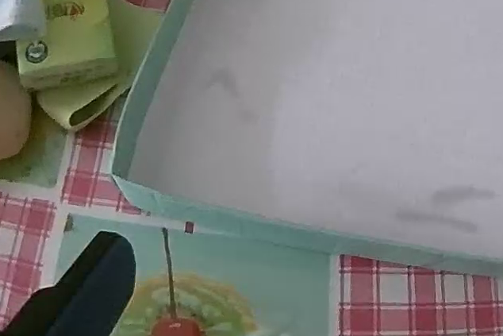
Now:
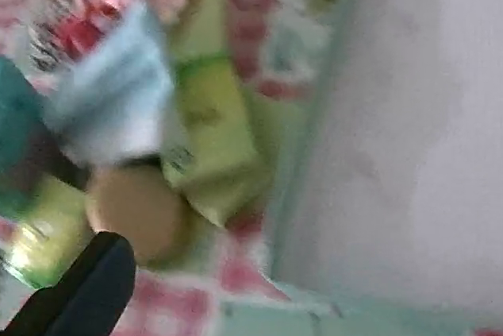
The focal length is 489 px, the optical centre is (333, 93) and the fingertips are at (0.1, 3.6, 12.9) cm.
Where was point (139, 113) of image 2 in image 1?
out of view
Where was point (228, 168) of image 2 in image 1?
[82, 65]
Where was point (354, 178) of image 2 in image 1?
[212, 88]
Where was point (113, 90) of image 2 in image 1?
out of view
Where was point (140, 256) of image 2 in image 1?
out of view
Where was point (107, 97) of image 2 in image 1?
out of view
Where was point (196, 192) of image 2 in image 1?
[47, 91]
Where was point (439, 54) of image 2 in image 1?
out of view
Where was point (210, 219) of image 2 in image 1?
[59, 121]
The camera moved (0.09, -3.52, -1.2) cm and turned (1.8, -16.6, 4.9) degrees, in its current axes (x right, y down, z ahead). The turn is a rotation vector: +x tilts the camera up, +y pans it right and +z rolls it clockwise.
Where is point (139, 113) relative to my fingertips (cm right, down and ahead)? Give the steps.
In image 1: out of view, so can't triangulate
Estimated depth ≈ 21.4 cm
Right of the camera ≈ -9.0 cm
Down from the camera ≈ 0.9 cm
From the fingertips = (right, down, depth) - fingertips = (-9.0, 0.9, 21.4) - (0.1, 3.6, 12.9) = (-9.1, -2.7, 8.5) cm
Between the fingers? no
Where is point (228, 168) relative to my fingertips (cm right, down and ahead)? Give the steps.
In image 1: (82, 65)
Lens distortion: significant, but it mostly cancels in the depth
With the camera's turn undone = (82, 65) rotated by (-1.8, 16.6, -4.9) degrees = (241, 96)
Disparity in y = 96 - 168 = -72 px
Pixels from centre = 96 - 93 = 3 px
Depth = (focal length · move down - pixels from centre · move ahead) / disparity = (489 · (-3.52) - 3 · (-1.2)) / (-72) = (-1721.28 - (-3.6)) / (-72) = -1717.68 / (-72) = 23.9 cm
Right of the camera ≈ -5.3 cm
Down from the camera ≈ 3.8 cm
From the fingertips = (right, down, depth) - fingertips = (-5.3, 3.8, 23.9) - (0.1, 3.6, 12.9) = (-5.4, 0.2, 11.0) cm
Between the fingers? no
